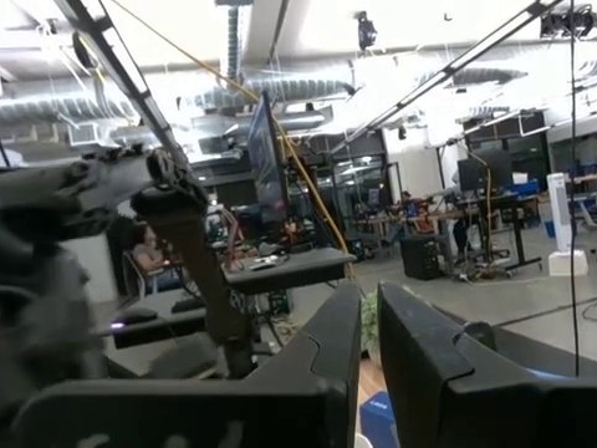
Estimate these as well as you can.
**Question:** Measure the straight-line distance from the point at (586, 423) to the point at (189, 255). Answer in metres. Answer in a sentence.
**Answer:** The segment joining the point at (586, 423) and the point at (189, 255) has a length of 0.6 m.

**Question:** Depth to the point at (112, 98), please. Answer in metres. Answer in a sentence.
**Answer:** From the viewpoint of this photo, the point at (112, 98) is 3.9 m away.

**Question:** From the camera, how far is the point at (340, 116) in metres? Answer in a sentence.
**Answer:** The distance from the camera to the point at (340, 116) is 5.2 m.

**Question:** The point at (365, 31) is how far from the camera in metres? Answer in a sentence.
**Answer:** The picture puts the point at (365, 31) at a depth of 3.7 m.

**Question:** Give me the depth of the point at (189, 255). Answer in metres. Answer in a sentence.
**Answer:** The z-distance from the camera to the point at (189, 255) is 0.6 m.

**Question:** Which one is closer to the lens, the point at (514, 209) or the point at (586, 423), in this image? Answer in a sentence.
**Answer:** In the depth comparison of the point at (514, 209) and the point at (586, 423), the closer one is the point at (586, 423).

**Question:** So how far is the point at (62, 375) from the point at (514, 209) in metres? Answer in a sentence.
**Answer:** A straight line from the point at (62, 375) to the point at (514, 209) would be 4.6 m long.

